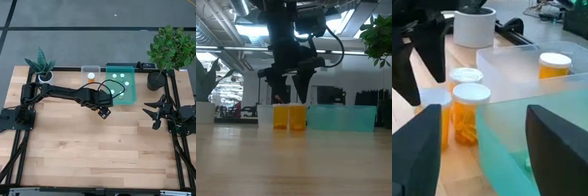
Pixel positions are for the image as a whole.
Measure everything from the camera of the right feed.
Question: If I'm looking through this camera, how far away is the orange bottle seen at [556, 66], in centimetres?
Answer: 48.4 centimetres

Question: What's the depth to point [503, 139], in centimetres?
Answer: 38.8 centimetres

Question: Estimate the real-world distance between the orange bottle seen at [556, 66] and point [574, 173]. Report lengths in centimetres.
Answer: 42.0 centimetres

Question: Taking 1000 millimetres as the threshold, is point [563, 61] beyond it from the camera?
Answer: no

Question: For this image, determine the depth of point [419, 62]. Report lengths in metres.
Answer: 0.639 metres

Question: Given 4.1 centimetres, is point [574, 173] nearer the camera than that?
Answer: no

